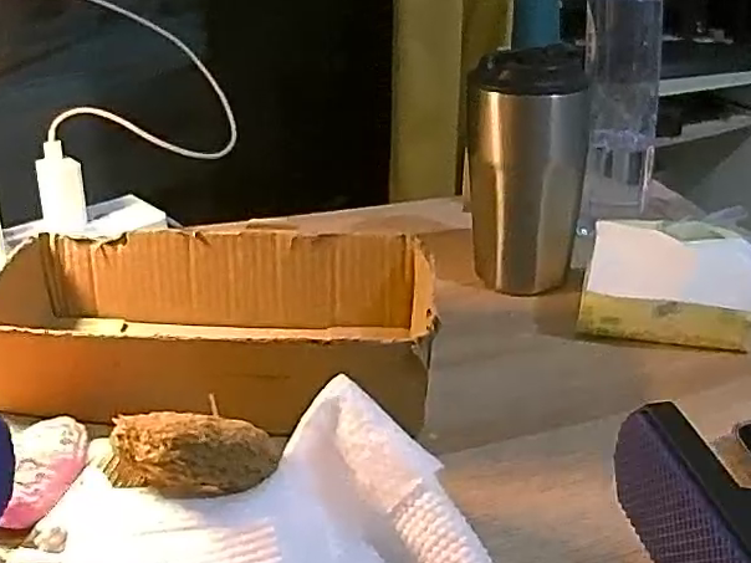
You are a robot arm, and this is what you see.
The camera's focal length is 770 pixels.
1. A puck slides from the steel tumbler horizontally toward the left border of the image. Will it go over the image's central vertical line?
yes
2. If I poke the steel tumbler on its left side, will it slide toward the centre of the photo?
no
